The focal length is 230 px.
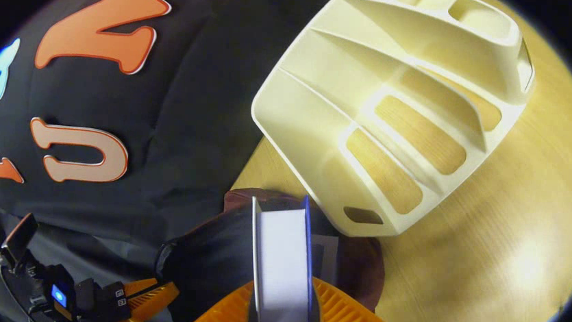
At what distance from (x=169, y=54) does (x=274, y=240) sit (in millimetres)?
437

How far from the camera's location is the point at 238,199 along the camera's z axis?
0.43 m

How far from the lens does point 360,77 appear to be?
0.32m

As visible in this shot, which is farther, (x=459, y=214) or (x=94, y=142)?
(x=94, y=142)

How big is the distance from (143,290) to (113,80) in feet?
1.42

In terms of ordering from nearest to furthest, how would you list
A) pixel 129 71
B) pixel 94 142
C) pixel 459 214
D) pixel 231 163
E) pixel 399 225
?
pixel 459 214, pixel 399 225, pixel 129 71, pixel 94 142, pixel 231 163

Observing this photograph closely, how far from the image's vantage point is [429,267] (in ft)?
0.75

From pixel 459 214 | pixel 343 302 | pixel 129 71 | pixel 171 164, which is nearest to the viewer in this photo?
pixel 343 302

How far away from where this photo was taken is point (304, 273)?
0.334ft

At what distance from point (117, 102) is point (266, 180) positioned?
0.44 meters

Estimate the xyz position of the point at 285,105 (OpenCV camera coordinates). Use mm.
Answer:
(0, -94, 322)

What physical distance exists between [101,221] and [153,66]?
633 mm

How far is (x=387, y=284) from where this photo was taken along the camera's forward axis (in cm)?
26.8

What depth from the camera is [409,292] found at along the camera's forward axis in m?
0.24

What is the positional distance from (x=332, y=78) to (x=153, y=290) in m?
0.39

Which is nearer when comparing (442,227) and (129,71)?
(442,227)

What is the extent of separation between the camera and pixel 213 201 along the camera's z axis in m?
0.72

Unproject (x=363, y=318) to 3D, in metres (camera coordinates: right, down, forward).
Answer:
(0.038, 0.081, 0.073)

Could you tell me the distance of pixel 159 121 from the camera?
453 mm

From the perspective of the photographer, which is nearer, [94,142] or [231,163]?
[94,142]

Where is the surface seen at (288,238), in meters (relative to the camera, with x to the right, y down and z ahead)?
(0.002, 0.046, 0.111)

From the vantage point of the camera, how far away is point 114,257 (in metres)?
0.58

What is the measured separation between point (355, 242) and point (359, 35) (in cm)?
34.2
